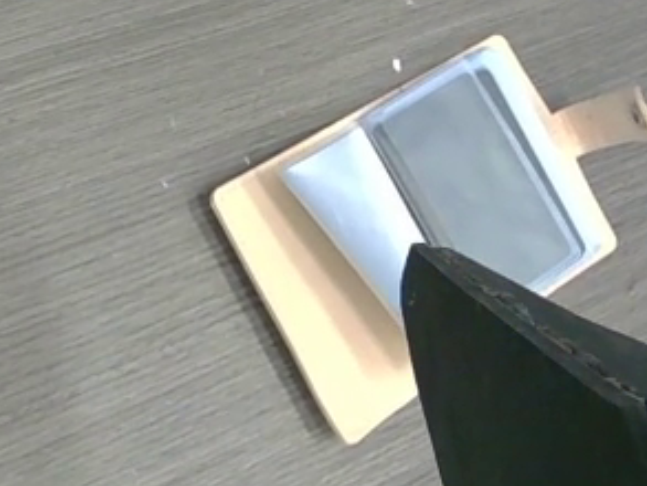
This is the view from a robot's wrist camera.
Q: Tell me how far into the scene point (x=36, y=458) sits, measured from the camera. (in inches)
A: 12.5 in
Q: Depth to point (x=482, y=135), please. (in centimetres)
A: 40.4 cm
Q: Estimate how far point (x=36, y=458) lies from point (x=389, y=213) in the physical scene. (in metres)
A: 0.159 m
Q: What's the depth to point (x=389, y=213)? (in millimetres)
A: 378 mm
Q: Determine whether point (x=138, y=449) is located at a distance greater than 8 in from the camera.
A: yes
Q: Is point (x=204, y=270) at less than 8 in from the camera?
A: no
